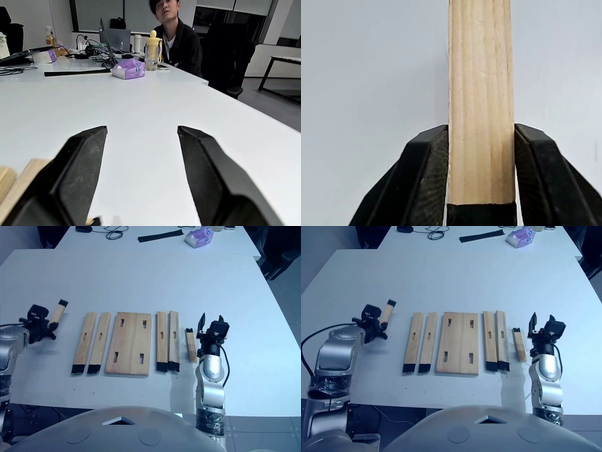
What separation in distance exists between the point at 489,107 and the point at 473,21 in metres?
0.039

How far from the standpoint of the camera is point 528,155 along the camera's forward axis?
7.2 centimetres

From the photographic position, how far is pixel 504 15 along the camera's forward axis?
9.7 centimetres

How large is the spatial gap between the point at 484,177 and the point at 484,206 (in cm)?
1.1

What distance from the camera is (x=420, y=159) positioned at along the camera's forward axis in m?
0.069

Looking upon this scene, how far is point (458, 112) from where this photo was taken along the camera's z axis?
0.303 feet

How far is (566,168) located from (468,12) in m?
0.076

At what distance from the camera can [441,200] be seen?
0.081 m

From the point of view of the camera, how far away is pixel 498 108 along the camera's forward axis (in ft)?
0.305

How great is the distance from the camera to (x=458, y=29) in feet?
0.319

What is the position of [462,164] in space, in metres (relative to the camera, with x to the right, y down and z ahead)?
(0.005, 0.021, 0.090)

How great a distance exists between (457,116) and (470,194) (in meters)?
0.032

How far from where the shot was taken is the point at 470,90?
0.308 feet

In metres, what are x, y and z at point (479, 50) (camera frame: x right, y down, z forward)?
(0.012, -0.027, 0.095)

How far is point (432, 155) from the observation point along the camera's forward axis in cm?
7.4

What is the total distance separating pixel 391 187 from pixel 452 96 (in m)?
0.045

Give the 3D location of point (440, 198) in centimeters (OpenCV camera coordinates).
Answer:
(-0.4, 3.1, 7.9)
